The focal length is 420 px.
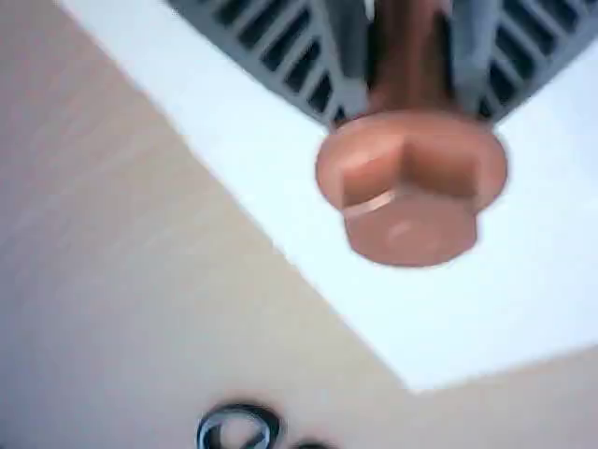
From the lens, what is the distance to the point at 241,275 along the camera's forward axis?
0.270m

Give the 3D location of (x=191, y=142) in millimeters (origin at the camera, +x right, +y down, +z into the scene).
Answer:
(-58, -45, 250)

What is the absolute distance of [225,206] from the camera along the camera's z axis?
26.0 centimetres

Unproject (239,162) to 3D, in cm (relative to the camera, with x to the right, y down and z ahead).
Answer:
(-2.9, -3.4, 25.3)

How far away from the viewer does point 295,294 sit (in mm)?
273

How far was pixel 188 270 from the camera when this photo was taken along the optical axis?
0.266 meters

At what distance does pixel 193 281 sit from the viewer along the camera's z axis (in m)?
0.266

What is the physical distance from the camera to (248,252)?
26.7 cm

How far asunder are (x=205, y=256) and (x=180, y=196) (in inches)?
1.59

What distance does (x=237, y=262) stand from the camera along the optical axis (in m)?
0.268

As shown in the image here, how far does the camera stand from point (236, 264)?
0.268 metres

